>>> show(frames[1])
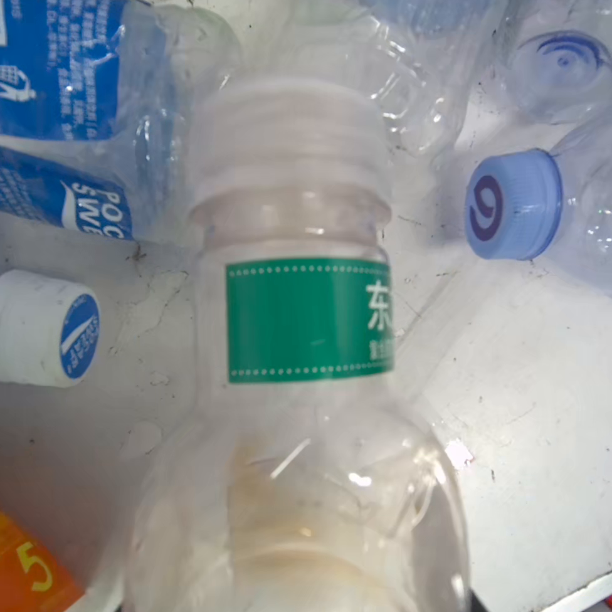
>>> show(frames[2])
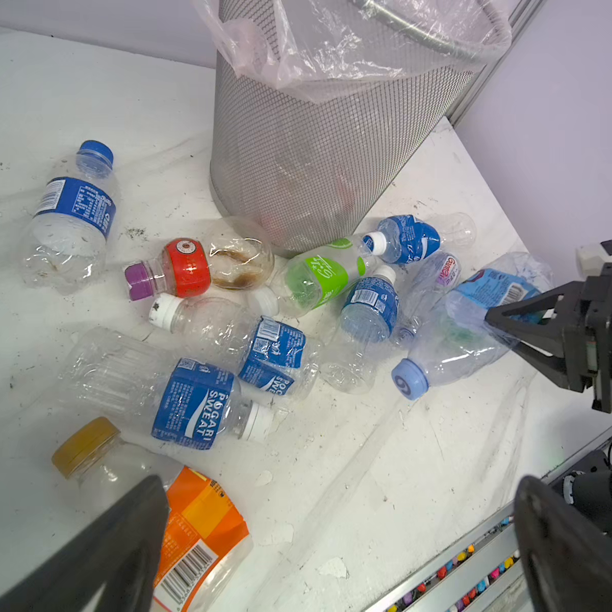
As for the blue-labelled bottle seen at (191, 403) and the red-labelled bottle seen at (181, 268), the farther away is the red-labelled bottle.
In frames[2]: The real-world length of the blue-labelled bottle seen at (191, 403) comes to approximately 18 centimeters.
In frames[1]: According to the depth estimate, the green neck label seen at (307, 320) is 7 centimeters from the camera.
